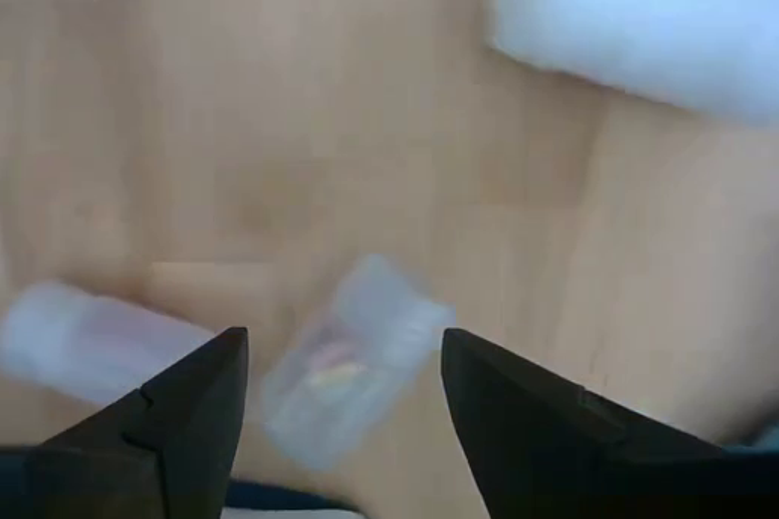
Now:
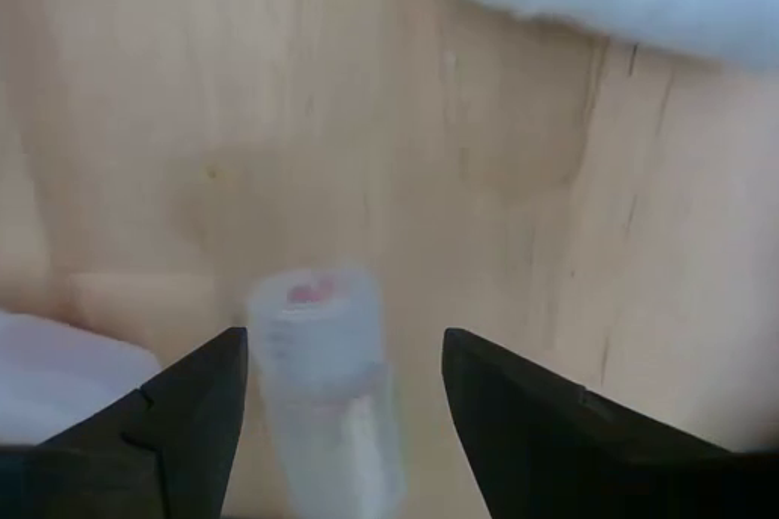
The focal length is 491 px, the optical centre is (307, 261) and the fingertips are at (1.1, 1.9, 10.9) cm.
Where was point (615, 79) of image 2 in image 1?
[615, 122]
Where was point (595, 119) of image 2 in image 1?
[597, 152]
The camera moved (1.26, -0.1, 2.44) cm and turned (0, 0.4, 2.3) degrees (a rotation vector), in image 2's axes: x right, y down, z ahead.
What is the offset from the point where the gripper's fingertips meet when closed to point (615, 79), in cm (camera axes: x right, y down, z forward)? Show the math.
Same point in image 1: (615, 122)
Lens distortion: small
Corrected for the turn = (615, 122) rotated by (0, -0.4, -2.3) degrees = (604, 110)
Parallax in y = 110 − 79 = 31 px
Pixels from centre = 110 − 261 = -151 px
Depth = (focal length × move down − pixels from centre × move ahead) / parallax = (491 × (-0.1) − (-151) × 2.44) / 31 = (-49.1 − (-368.44)) / 31 = 319.34 / 31 = 10.3 cm
Right of the camera ≈ 6.6 cm
Down from the camera ≈ -3.9 cm
From the fingertips = (right, down, depth) − fingertips = (6.6, -3.9, 10.3) − (1.1, 1.9, 10.9) = (5.5, -5.8, -0.6) cm
If I closed now, would that point be between the fingertips? no
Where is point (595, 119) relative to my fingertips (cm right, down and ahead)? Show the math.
Same point in image 1: (597, 152)
Lens distortion: small
Corrected for the turn = (597, 152) rotated by (0, -0.4, -2.3) degrees = (588, 141)
Parallax in y = 141 − 119 = 22 px
Pixels from centre = 141 − 261 = -120 px
Depth = (focal length × move down − pixels from centre × move ahead) / parallax = (491 × (-0.1) − (-120) × 2.44) / 22 = (-49.1 − (-292.8)) / 22 = 243.7 / 22 = 11.1 cm
Right of the camera = (x − centre x) × depth / focal length = (595 − 307) × 11.1 / 491 = 6.5 cm
Down from the camera = (y − centre y) × depth / focal length = (119 − 261) × 11.1 / 491 = -3.2 cm
From the fingertips = (right, down, depth) − fingertips = (6.5, -3.2, 11.1) − (1.1, 1.9, 10.9) = (5.4, -5.1, 0.2) cm
If I closed now, would that point be between the fingertips? no
